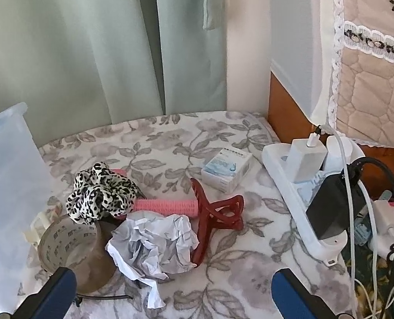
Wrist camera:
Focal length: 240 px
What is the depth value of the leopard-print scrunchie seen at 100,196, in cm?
22.3 centimeters

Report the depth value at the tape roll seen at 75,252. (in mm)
261 millimeters

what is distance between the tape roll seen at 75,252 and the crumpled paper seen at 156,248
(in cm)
14.3 centimeters

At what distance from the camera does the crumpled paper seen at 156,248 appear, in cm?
19.6 centimeters

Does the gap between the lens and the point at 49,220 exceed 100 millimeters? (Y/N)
Y

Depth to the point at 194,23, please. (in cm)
35.8 centimeters

